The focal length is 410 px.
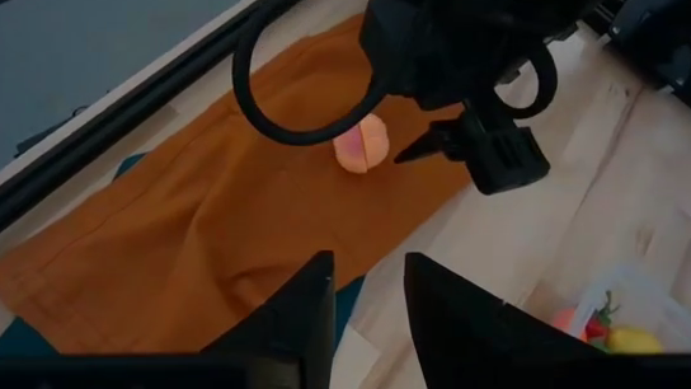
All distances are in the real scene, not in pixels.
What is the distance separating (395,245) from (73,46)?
53.09 inches

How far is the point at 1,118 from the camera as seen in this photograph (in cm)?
111.7

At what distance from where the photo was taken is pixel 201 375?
3.4 cm

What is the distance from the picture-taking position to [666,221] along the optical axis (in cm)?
49.9

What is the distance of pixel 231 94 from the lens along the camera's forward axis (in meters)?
0.397

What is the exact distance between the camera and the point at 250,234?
0.345 m

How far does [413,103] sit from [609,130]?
0.273 m

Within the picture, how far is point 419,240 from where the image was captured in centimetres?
40.0

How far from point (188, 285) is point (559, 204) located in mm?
395

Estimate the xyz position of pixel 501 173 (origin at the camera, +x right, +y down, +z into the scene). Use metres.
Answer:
(0.088, -0.012, 0.236)

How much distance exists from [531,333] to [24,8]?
1.696 meters

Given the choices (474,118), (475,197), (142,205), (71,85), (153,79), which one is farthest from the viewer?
(71,85)

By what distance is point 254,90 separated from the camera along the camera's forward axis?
40.4 cm

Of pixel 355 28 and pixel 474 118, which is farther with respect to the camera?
pixel 355 28

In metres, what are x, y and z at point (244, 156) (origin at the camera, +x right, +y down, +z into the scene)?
(-0.086, -0.032, 0.349)

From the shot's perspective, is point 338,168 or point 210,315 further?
point 338,168

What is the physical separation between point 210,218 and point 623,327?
39.0 cm

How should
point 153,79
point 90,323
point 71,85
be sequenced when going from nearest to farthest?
1. point 90,323
2. point 153,79
3. point 71,85

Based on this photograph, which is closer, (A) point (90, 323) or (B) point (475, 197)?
(A) point (90, 323)

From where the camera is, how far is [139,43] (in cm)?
131.9

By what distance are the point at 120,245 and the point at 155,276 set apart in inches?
1.44

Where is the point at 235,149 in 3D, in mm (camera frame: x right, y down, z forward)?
(-95, -39, 353)

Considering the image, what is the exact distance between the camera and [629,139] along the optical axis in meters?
0.531
